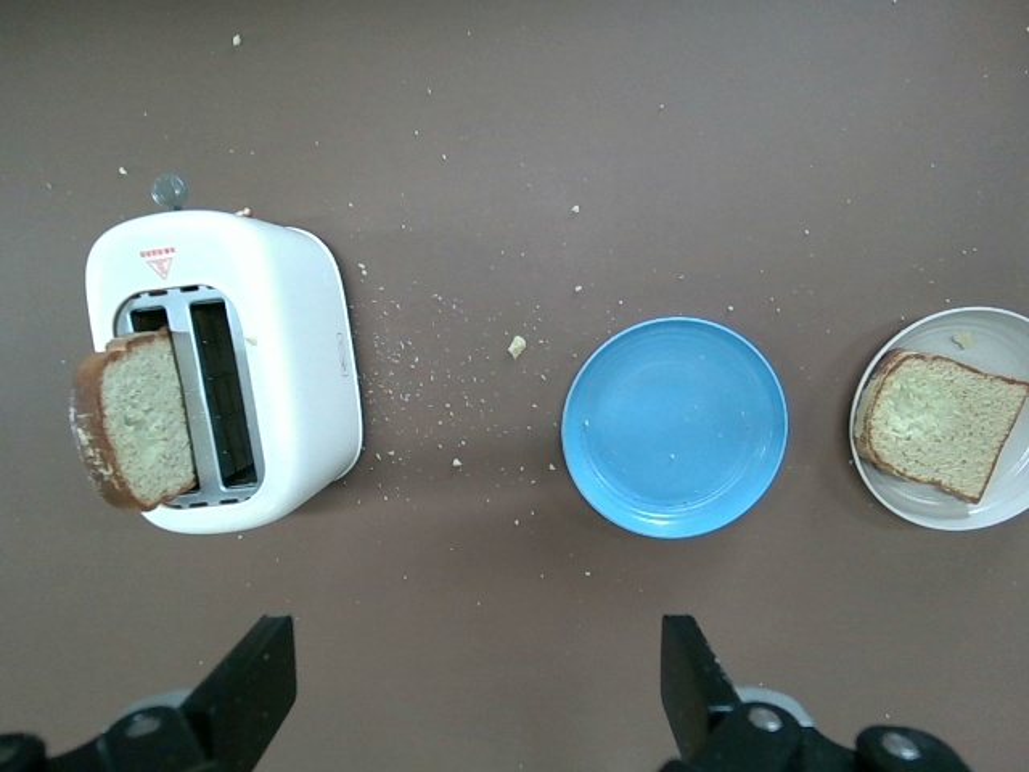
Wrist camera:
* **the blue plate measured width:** 20 centimeters.
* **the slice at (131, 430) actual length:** 11 centimeters.
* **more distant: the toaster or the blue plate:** The blue plate.
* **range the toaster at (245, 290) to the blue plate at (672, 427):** 37 centimeters.
